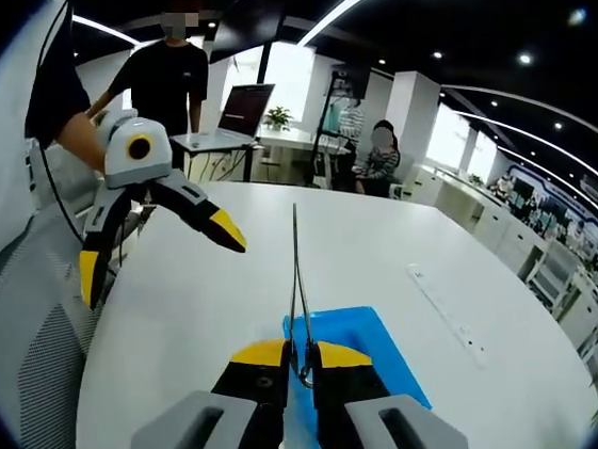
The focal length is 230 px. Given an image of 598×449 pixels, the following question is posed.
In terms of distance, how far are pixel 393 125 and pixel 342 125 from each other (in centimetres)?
265.6

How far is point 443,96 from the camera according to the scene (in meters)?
3.718

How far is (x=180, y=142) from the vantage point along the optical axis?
724 mm

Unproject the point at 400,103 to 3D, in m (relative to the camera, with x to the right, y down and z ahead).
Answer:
(1.911, -2.348, 3.561)

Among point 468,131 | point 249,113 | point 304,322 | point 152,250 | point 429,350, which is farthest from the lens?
point 468,131

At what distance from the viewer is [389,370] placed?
0.205m

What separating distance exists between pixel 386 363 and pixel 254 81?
4.549m

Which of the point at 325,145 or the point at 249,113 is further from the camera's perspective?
the point at 325,145

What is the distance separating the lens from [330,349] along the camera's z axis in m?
0.093

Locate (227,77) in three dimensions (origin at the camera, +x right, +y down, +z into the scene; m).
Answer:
(-1.351, -2.813, 3.457)

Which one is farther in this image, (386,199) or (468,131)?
(468,131)

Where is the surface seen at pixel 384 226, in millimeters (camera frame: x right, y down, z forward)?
(255, 4, 642)

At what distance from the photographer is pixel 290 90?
3766 millimetres

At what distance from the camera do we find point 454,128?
164.56 inches

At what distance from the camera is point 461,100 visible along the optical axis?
341.9 centimetres

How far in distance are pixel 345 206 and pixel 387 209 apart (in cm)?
19.0

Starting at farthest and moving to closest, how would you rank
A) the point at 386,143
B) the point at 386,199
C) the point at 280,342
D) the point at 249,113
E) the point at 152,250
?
the point at 386,143 > the point at 386,199 > the point at 249,113 > the point at 152,250 > the point at 280,342

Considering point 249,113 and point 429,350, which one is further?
point 249,113

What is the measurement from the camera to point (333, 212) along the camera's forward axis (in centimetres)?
65.2

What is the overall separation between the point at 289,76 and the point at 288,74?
0.050 meters

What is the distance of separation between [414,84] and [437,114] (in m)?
1.311

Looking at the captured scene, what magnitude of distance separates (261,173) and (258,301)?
3021 millimetres

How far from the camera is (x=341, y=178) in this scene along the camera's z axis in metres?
2.437
